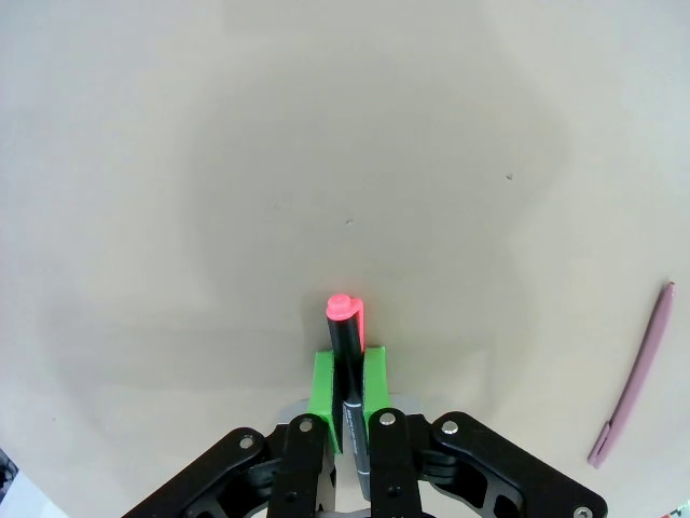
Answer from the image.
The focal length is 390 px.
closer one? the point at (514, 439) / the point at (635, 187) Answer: Looks like the point at (635, 187).
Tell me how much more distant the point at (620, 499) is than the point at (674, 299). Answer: by 9.7cm
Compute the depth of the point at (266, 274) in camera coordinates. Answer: Looks like 14.1cm.
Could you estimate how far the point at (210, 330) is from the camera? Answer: The camera is 15.4cm from the point at (210, 330).
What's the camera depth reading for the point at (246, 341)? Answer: 15.6cm, roughly.
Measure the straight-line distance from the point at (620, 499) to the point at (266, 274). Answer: ~35.3cm
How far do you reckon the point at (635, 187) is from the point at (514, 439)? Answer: Around 14.2cm.
